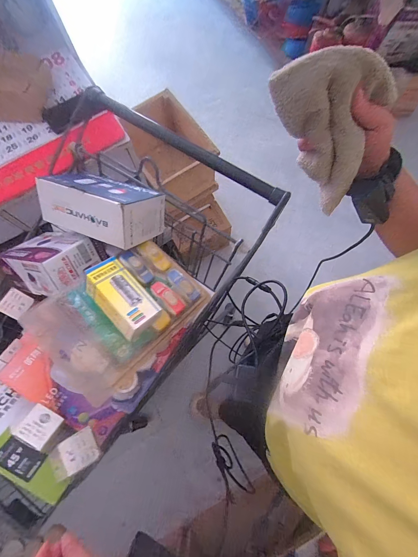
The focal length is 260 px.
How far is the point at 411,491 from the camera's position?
15.8cm

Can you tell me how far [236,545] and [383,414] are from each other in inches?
43.10

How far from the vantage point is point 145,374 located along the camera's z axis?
1.586 feet

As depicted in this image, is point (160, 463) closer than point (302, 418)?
No

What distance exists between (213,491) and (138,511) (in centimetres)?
34.0

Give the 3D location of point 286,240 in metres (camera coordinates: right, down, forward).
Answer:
(0.455, -0.224, 1.518)

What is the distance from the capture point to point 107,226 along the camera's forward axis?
0.46 meters

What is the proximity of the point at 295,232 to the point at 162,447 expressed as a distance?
133.6 centimetres

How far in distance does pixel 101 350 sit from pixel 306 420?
337 mm

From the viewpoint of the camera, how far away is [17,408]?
0.53m

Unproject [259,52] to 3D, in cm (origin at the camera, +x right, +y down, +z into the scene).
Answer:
(37.8, -171.1, 196.0)

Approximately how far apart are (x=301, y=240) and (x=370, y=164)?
3.976 ft

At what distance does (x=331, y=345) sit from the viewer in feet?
0.82

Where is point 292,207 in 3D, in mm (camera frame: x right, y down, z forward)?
(509, -431, 1572)

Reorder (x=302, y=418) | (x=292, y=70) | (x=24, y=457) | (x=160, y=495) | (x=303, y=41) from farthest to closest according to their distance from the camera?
1. (x=303, y=41)
2. (x=160, y=495)
3. (x=24, y=457)
4. (x=292, y=70)
5. (x=302, y=418)

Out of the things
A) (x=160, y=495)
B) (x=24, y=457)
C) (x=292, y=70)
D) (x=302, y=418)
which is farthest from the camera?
(x=160, y=495)

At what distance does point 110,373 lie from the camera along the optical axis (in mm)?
426

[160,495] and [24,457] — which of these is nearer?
[24,457]

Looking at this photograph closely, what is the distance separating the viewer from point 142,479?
1.19m

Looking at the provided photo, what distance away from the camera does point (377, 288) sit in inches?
9.96

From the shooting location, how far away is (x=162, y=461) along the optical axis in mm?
1227

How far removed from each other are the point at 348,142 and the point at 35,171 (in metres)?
0.71
